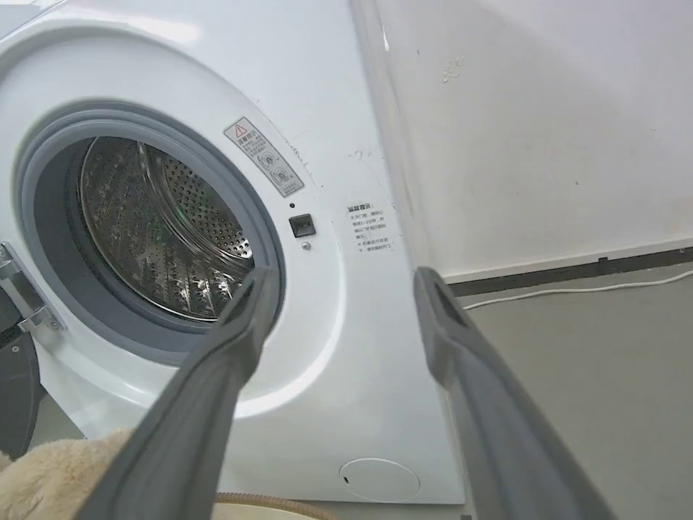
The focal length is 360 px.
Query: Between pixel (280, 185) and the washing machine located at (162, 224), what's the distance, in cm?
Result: Close to 28.6 cm.
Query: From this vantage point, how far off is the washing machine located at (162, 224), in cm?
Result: The washing machine located at (162, 224) sits about 52.2 cm away.
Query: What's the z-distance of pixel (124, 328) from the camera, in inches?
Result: It's about 19.2 in away.
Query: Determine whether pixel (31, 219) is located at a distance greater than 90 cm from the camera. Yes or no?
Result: No
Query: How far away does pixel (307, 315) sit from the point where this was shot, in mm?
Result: Maybe 403 mm.
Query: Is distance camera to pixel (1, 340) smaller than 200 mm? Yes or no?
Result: No
